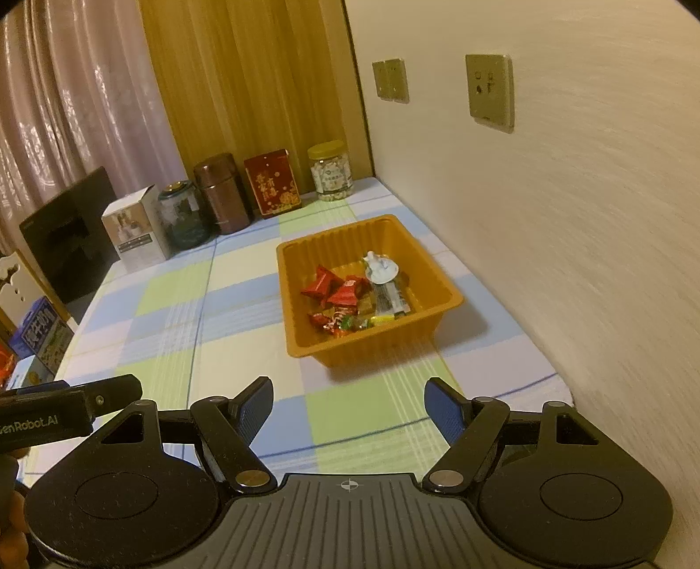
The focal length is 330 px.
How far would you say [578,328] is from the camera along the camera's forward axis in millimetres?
288

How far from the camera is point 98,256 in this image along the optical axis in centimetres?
87.8

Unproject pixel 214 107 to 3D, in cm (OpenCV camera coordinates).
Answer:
(-34.1, -45.8, 70.8)

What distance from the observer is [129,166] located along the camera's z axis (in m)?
1.381

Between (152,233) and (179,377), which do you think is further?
(152,233)

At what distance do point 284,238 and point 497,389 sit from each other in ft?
1.789

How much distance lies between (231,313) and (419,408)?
0.359 meters

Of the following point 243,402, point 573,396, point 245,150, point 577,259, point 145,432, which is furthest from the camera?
point 245,150

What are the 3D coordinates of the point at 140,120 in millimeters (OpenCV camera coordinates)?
(-1065, -859, 1296)

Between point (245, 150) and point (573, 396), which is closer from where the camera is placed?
point (573, 396)

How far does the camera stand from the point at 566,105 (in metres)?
0.215

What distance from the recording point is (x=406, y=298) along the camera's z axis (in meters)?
0.492

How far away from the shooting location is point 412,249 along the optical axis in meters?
0.491

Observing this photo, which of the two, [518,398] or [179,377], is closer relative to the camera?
[518,398]

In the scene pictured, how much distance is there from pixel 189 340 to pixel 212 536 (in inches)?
21.15

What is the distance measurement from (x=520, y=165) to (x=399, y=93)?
0.346 meters

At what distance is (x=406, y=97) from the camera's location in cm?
53.9

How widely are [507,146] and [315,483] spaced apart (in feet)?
1.270

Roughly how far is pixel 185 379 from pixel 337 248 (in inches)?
13.16

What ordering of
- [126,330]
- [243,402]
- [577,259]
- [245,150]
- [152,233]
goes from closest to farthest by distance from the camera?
[243,402] < [577,259] < [126,330] < [152,233] < [245,150]

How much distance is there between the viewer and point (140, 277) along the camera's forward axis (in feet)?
2.387

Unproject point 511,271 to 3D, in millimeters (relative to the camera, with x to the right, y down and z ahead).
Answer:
(213, -19, 402)

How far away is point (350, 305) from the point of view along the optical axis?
0.477m
